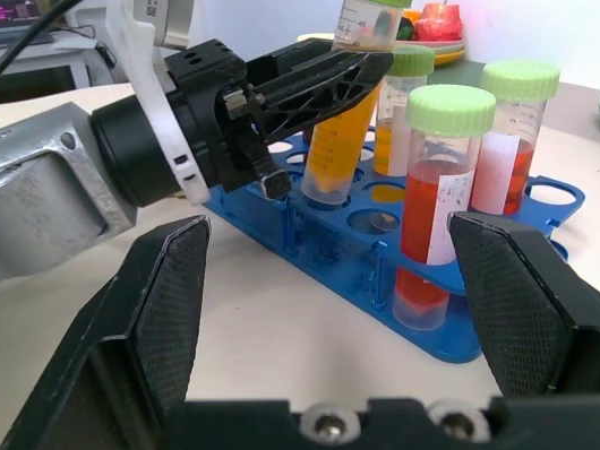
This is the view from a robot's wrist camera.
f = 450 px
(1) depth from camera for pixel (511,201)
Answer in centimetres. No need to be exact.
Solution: 23
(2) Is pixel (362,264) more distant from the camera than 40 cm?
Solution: no
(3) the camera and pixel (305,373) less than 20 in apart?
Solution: yes
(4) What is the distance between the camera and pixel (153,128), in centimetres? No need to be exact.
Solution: 18
